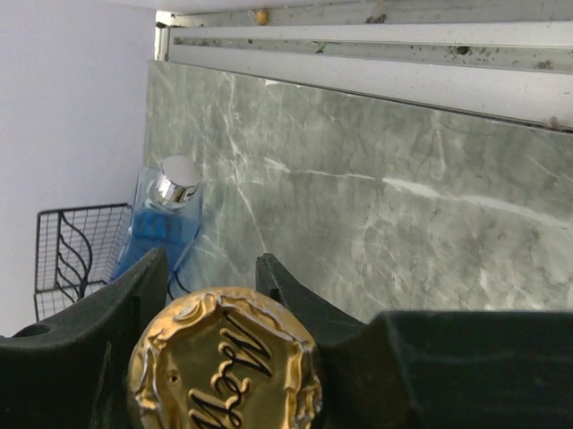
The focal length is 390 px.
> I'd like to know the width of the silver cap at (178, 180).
Just about 0.031 m.
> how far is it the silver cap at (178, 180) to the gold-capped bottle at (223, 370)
Close to 0.244 m.
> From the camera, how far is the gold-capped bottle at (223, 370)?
The depth is 0.070 m.
